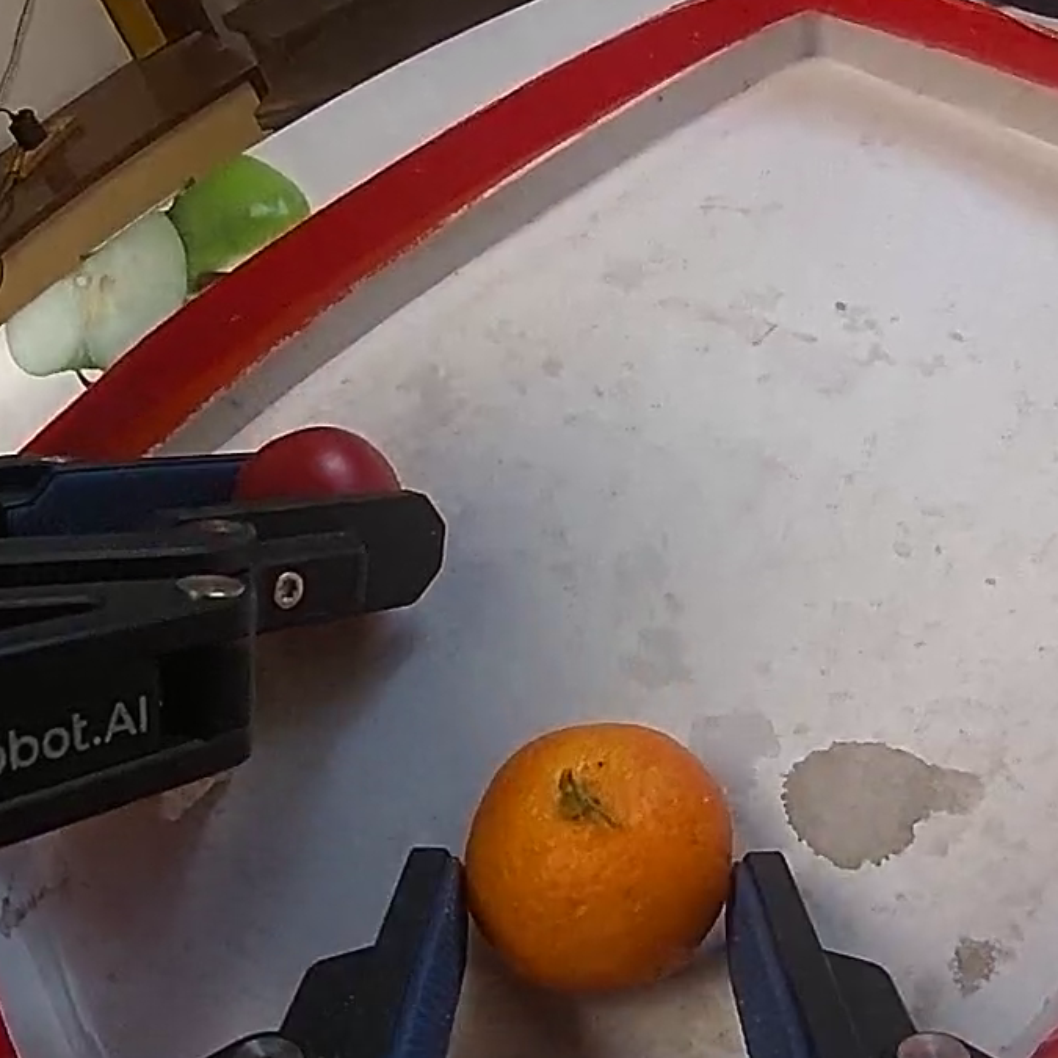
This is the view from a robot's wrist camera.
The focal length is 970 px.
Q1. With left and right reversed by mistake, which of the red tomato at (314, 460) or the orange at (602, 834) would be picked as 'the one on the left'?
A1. The orange

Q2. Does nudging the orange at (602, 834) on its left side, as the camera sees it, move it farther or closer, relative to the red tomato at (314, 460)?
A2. Farther

